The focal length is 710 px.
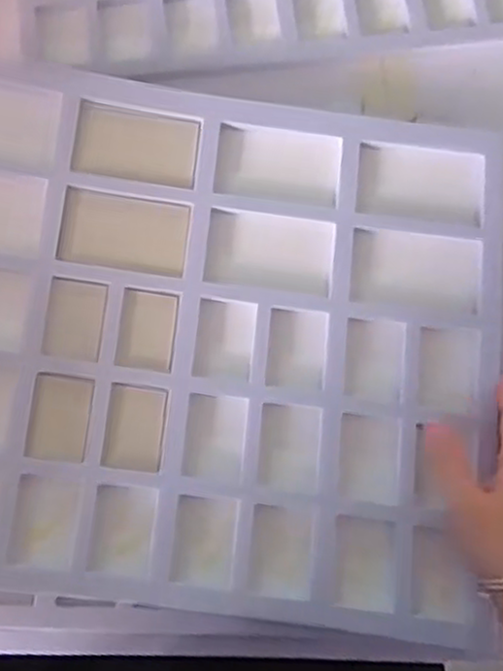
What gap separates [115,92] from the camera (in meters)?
0.49

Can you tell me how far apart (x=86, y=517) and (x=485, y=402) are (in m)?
0.27

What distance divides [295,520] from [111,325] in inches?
6.90

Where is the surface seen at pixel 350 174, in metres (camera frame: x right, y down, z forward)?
(0.069, -0.118, 0.522)

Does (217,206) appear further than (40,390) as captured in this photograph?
Yes

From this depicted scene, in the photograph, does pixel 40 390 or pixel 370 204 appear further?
pixel 370 204

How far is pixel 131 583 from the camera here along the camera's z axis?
46.6 centimetres

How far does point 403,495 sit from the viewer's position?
0.50 m

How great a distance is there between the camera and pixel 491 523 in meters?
0.45

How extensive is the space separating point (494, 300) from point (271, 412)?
0.571 ft

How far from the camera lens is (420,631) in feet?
1.60

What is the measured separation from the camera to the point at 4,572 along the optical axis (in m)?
0.45

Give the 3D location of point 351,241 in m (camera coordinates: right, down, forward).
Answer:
(0.068, -0.068, 0.516)

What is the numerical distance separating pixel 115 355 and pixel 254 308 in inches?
4.03

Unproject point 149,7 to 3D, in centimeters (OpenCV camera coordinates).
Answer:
(-8.2, -26.4, 54.3)

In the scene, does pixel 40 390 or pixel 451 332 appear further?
pixel 451 332

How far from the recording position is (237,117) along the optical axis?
515mm

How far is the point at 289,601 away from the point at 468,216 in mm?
292

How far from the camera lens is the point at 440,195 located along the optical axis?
0.53 meters

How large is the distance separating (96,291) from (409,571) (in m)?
0.27

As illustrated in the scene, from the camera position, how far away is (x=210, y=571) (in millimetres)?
475
